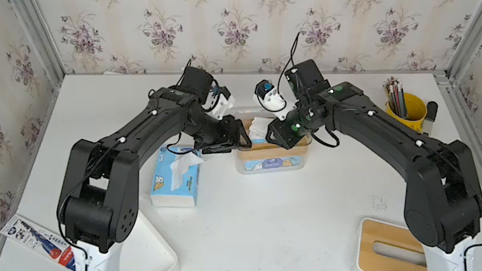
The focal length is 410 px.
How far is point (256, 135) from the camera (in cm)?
99.6
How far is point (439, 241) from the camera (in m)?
0.549
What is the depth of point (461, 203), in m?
0.562
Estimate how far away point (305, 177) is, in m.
1.012
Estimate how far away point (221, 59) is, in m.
1.233
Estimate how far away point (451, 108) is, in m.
1.180
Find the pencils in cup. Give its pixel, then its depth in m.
(393, 90), 0.970 m
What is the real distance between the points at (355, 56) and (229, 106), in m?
0.507
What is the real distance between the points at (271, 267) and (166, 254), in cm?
22.3
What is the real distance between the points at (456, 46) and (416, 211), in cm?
82.2
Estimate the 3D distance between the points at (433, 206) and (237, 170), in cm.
55.3
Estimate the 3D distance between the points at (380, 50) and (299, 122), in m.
0.544
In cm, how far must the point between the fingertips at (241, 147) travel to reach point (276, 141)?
8.9
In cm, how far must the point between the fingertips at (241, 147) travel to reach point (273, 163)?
9.1
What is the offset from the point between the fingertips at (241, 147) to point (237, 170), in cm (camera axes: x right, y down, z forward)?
-1.0, 6.2, 6.7
